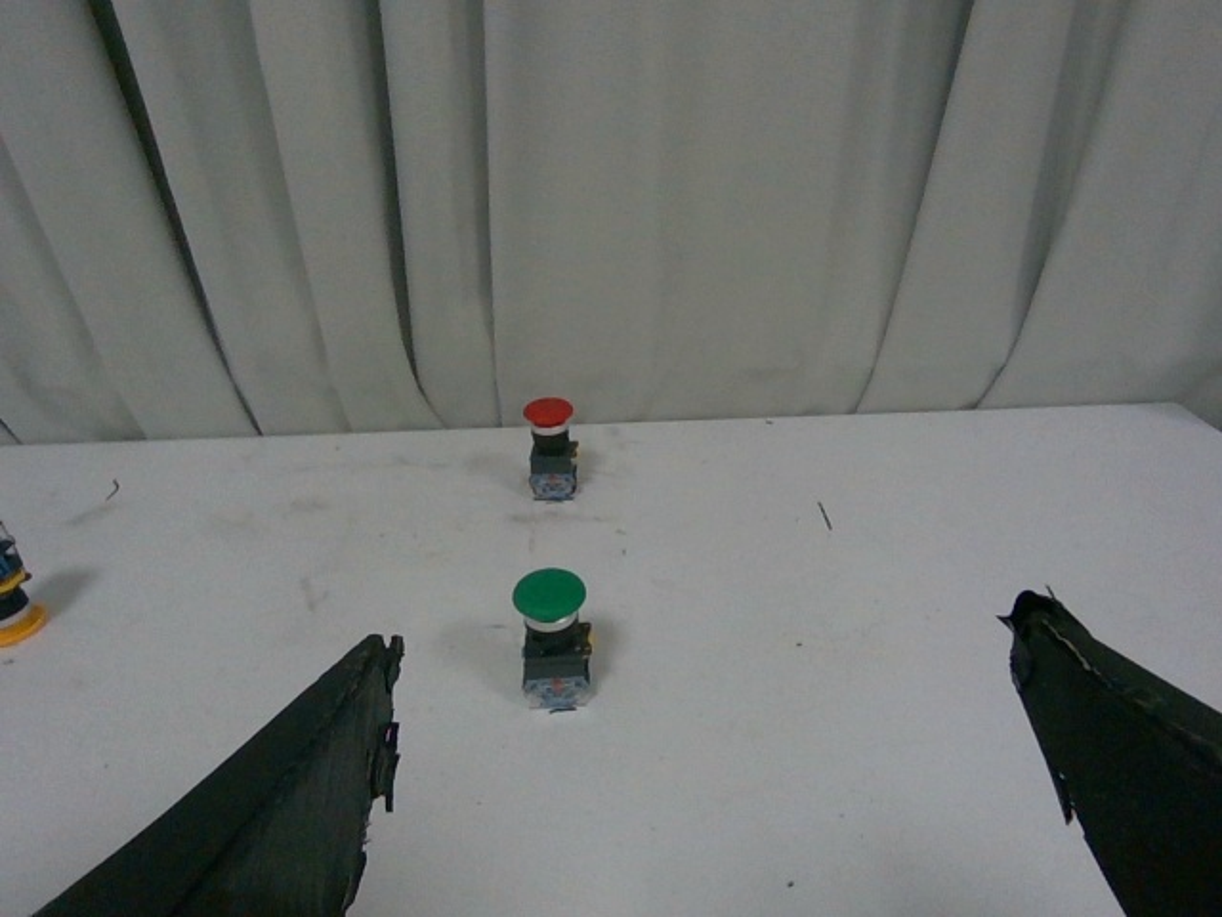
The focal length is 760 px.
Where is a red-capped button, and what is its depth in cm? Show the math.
Location: (545, 411)
Edge pixels: (524, 412), (571, 412)
Size in the image = 571 - 524 = 47 px
True size ≈ 3.7 cm
Distance from the camera = focal length × true size / size in the image = 760 × 3.7 / 47 = 59.8 cm
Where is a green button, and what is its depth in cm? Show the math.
Location: (548, 593)
Edge pixels: (527, 616), (570, 573)
Size in the image = √((570 - 527)² + (616 - 573)²) = 61 px
True size ≈ 3.3 cm
Distance from the camera = focal length × true size / size in the image = 760 × 3.3 / 61 = 41.1 cm
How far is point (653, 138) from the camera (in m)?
0.563
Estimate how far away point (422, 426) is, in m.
0.717
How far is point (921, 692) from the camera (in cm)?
43.0
